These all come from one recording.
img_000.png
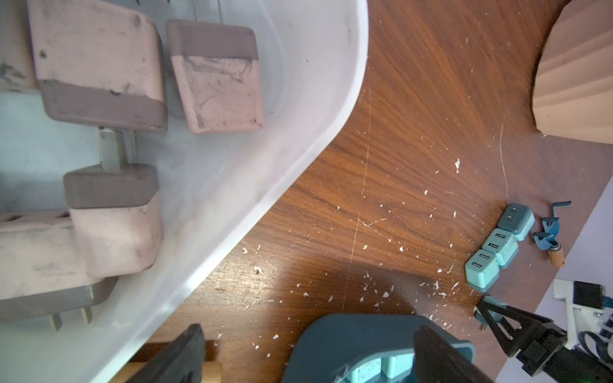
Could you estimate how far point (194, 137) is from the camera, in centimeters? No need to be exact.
13cm
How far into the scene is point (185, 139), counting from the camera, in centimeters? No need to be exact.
13cm
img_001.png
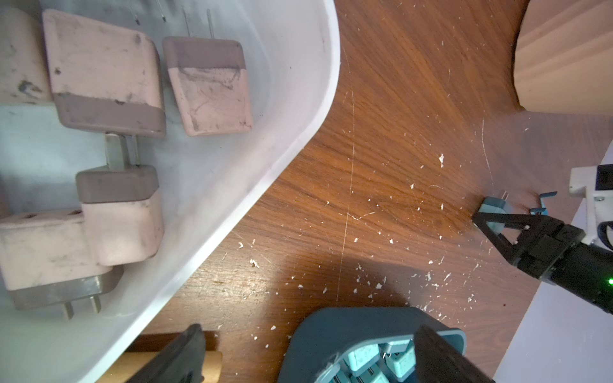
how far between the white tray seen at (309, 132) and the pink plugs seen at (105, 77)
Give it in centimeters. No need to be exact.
10cm
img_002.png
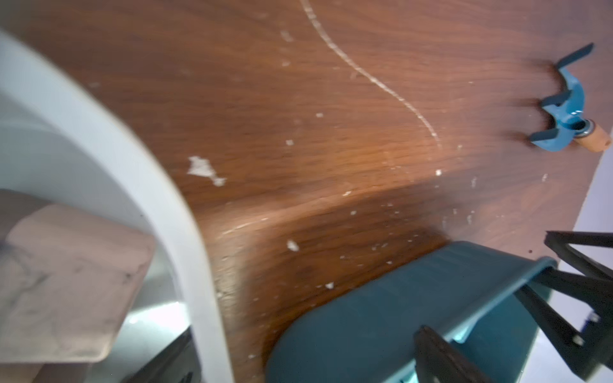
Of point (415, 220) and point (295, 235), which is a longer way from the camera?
Point (415, 220)
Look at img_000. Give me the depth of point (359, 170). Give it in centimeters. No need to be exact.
19cm
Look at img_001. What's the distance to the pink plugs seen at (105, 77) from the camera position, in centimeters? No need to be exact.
10cm
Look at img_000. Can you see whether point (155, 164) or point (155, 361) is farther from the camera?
Point (155, 164)
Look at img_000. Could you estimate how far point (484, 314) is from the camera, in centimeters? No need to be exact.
38cm
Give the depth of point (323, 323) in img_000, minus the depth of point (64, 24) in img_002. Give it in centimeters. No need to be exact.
14cm
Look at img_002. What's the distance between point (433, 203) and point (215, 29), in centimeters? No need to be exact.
19cm
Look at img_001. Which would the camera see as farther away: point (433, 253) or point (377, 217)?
Point (433, 253)
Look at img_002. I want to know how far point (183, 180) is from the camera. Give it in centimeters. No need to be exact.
9cm
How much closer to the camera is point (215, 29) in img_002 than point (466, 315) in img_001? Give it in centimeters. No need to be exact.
33cm
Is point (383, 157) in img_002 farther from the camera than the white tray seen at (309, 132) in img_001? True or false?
True
